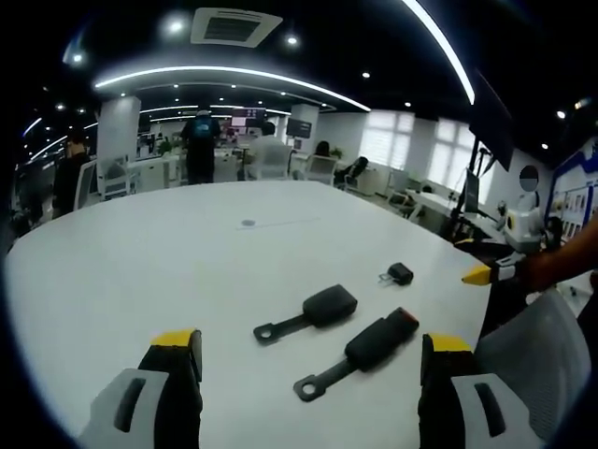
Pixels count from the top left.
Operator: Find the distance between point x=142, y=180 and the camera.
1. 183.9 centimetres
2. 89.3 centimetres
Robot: 1
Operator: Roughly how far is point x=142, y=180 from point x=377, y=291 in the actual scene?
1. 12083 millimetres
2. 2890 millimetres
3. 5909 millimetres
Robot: 2
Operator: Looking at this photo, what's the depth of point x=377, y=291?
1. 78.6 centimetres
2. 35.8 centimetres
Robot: 2
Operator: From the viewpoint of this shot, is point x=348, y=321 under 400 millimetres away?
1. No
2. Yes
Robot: 2
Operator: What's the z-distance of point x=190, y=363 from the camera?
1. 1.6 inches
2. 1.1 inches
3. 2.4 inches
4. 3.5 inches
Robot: 3
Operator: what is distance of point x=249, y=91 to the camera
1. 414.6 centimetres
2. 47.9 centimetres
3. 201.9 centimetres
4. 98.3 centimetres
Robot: 1
